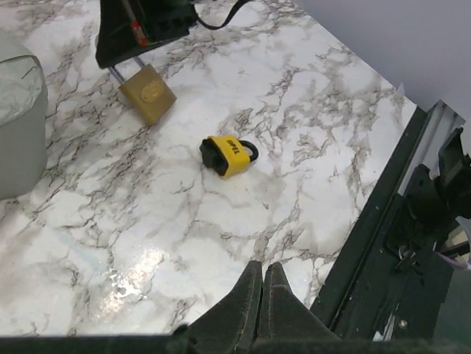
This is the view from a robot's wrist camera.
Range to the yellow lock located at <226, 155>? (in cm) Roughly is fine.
43 centimeters or so.

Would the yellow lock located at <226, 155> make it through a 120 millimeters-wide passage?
yes

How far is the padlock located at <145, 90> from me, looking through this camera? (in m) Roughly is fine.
Roughly 0.41 meters.

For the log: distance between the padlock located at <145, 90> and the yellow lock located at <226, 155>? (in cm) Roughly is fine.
Looks like 11 centimeters.

